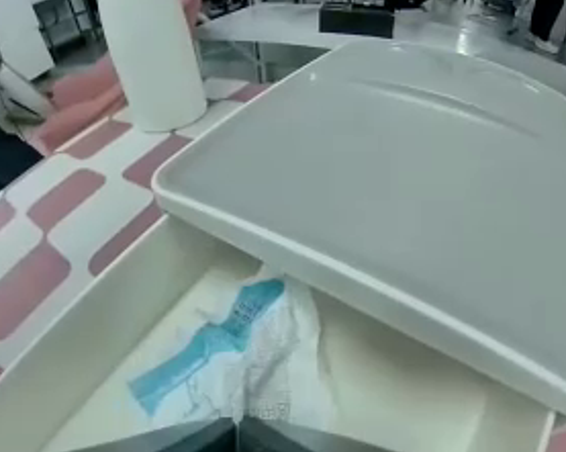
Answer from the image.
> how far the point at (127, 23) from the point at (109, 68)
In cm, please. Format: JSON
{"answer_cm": 138.3}
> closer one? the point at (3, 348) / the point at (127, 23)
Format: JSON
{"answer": "point at (3, 348)"}
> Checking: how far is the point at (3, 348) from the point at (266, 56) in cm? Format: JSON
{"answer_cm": 209.7}
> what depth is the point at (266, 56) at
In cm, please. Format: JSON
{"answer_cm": 188.8}
